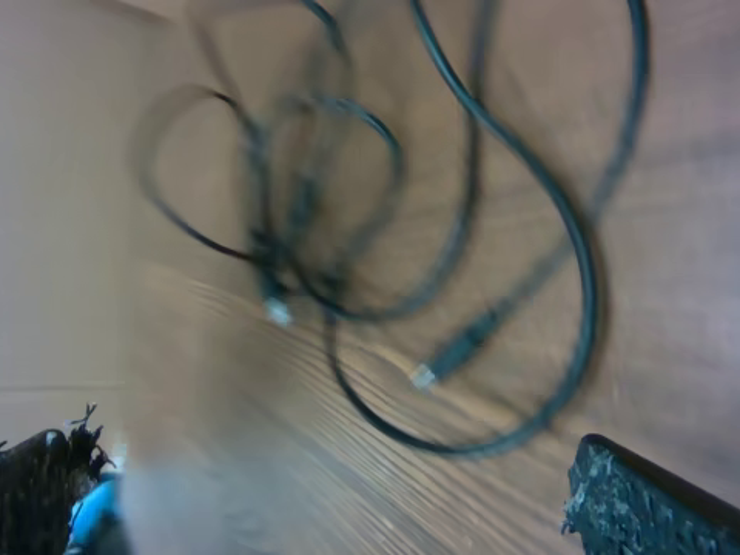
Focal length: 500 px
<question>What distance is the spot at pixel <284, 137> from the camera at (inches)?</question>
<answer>Depth: 14.7 in.</answer>
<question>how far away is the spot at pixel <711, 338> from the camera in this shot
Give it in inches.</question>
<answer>About 5.7 in.</answer>
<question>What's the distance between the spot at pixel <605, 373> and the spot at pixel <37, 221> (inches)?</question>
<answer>32.9 in</answer>
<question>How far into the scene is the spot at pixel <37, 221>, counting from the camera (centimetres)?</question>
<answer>Estimated at 74.3 cm.</answer>
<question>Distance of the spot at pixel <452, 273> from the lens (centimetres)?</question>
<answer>The camera is 22.5 cm from the spot at pixel <452, 273>.</answer>
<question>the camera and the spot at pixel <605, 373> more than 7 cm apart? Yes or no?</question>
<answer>yes</answer>
